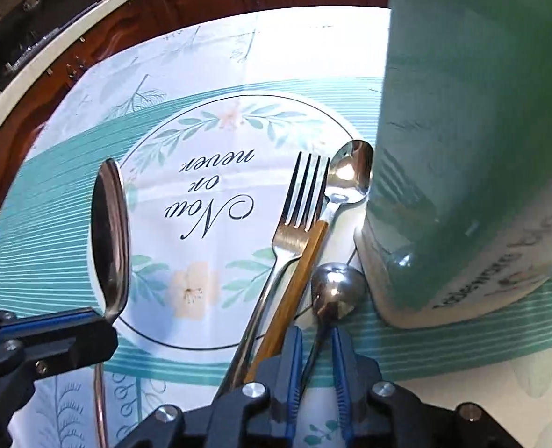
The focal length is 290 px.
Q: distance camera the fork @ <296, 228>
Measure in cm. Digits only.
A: 15.3
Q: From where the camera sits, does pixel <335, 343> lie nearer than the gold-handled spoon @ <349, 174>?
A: Yes.
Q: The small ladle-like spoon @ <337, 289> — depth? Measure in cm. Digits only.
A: 12.2
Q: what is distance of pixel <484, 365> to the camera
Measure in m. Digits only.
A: 0.103
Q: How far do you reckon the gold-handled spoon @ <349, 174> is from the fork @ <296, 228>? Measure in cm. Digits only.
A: 4.3
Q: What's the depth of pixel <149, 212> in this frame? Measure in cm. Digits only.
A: 18.3
